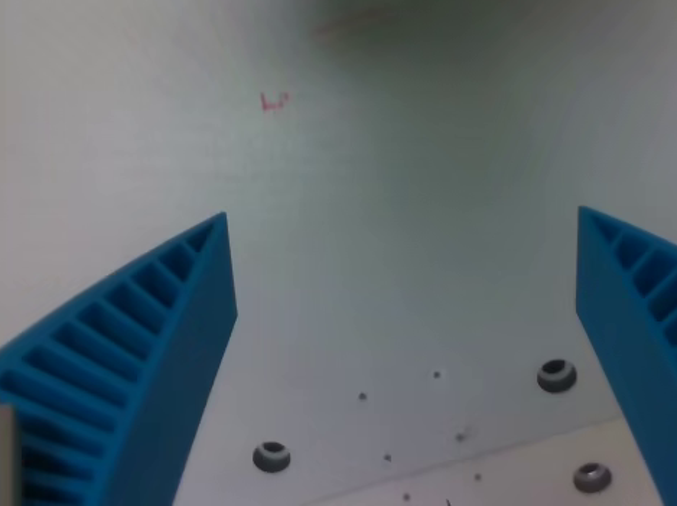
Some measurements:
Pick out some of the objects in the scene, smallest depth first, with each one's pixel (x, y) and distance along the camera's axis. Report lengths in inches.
black rubber grommet: [557, 375]; 15.3 in
black rubber grommet: [270, 457]; 16.0 in
black rubber grommet: [591, 477]; 16.0 in

